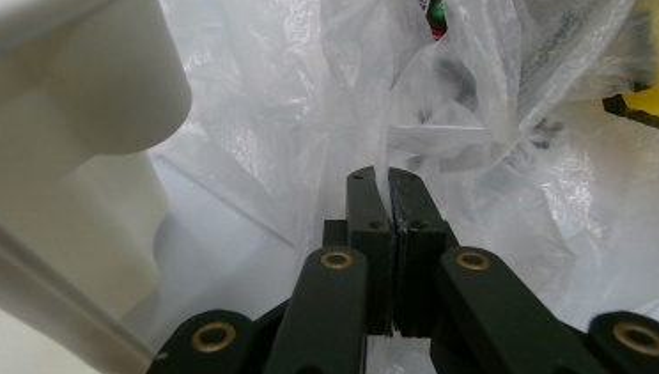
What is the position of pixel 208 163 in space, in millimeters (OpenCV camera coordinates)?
(-36, -7, 115)

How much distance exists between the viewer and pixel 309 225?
0.104 m

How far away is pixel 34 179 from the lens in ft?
0.156

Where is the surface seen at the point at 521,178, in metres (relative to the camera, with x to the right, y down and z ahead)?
(0.058, -0.003, 0.114)

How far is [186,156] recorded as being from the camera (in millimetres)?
116

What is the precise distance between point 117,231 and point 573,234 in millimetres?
112

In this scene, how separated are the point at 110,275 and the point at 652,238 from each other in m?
0.137

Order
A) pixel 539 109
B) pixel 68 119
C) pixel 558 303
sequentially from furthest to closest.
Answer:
1. pixel 539 109
2. pixel 558 303
3. pixel 68 119

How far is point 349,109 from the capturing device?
11.9cm

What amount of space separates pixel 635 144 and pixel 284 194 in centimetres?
11.3

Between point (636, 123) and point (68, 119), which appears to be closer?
point (68, 119)

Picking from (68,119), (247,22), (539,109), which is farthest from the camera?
(247,22)

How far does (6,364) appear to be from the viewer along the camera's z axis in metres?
0.090

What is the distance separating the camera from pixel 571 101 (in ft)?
0.434

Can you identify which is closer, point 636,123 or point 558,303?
point 558,303

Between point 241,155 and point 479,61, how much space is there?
0.076 metres

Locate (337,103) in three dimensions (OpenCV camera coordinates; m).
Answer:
(0.003, -0.026, 0.122)

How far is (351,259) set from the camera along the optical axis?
0.065m

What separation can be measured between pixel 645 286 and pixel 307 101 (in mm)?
108

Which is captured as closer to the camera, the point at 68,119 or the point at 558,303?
the point at 68,119

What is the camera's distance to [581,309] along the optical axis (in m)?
0.093

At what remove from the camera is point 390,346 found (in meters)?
0.087

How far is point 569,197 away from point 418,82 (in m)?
0.056
